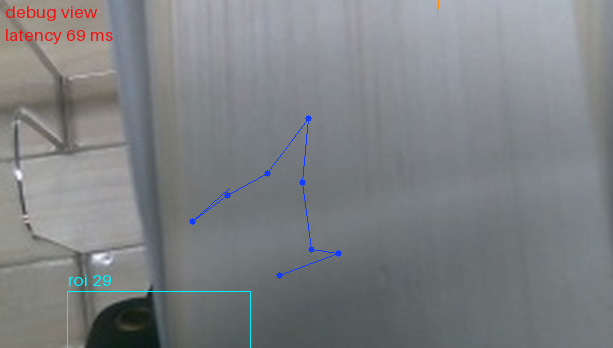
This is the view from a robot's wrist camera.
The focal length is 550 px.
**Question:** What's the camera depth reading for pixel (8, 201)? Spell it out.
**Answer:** one hundred ninety-one millimetres

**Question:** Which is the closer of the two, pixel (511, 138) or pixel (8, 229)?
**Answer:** pixel (511, 138)

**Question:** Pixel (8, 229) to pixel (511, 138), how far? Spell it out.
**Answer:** one hundred eighty-one millimetres

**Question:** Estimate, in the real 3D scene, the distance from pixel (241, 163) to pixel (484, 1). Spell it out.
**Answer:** thirty-two millimetres

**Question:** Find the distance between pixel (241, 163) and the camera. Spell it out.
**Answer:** fifty-nine millimetres

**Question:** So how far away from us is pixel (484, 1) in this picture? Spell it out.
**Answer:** sixty-two millimetres

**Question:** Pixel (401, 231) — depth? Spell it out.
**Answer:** sixty millimetres

